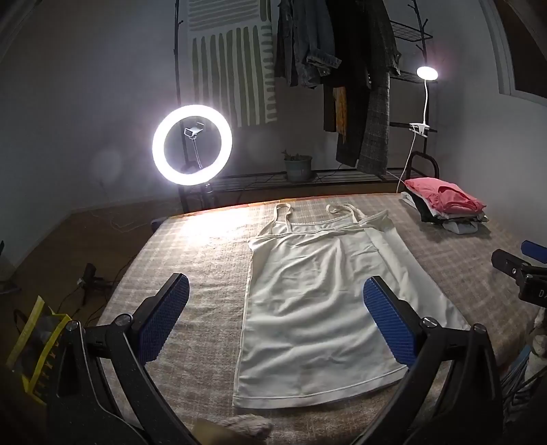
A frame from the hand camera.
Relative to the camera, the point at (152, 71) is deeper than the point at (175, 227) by 439 millimeters.
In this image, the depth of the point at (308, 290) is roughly 334 millimeters.
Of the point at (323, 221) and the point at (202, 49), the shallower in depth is the point at (323, 221).
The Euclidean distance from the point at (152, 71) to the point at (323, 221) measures 1544 millimeters.
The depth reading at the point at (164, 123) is 491 millimeters.
